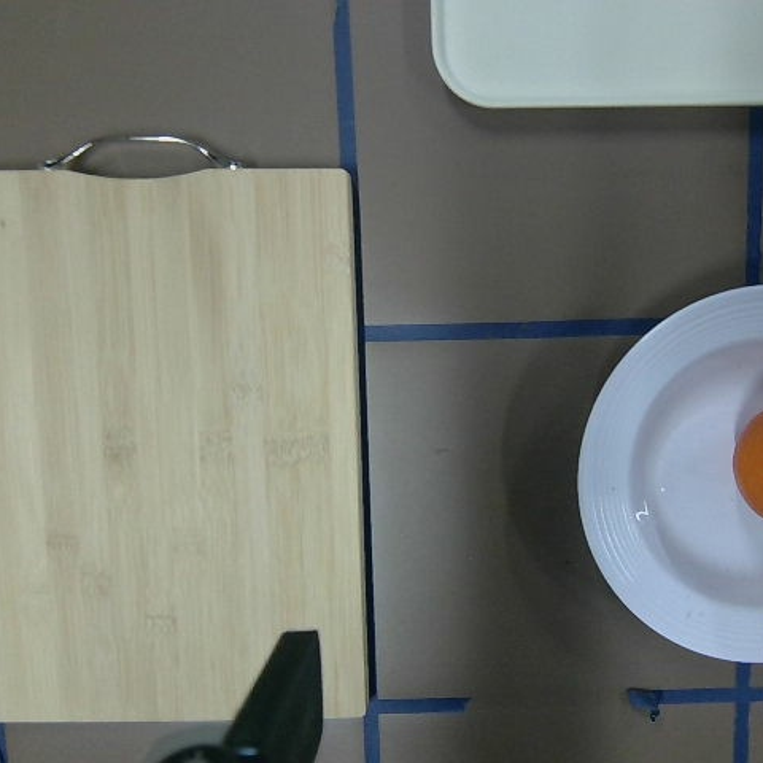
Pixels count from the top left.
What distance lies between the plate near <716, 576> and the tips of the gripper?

0.326 meters.

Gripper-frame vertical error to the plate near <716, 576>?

0.091 meters down.

